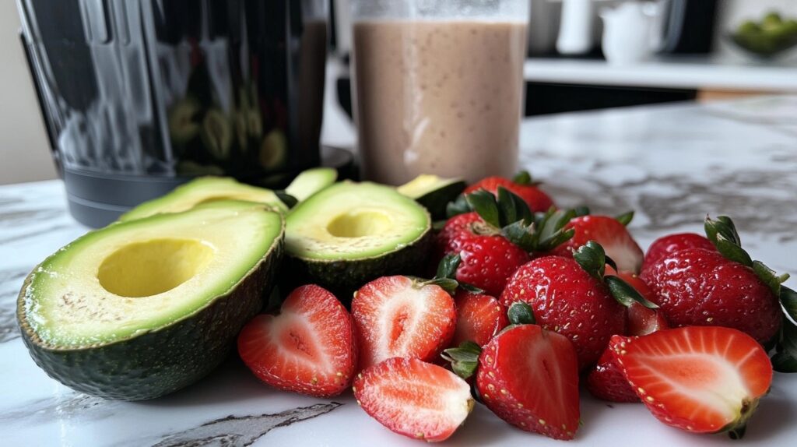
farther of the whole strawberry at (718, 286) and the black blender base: The black blender base
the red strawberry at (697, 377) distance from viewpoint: 0.293 m
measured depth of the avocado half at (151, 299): 0.300 m
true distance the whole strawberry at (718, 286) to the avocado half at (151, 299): 0.195 m
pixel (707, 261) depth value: 0.332 m
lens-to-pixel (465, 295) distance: 0.339 m
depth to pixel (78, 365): 0.286 m
